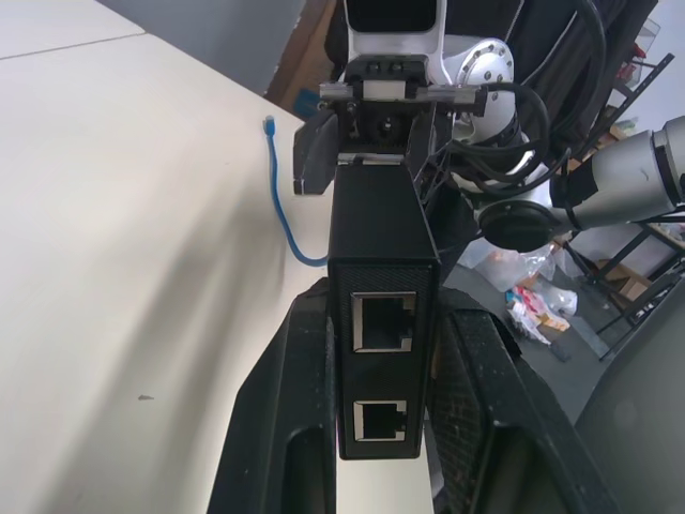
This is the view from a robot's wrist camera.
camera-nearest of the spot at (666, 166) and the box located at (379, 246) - the box located at (379, 246)
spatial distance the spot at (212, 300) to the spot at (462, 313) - 207 mm
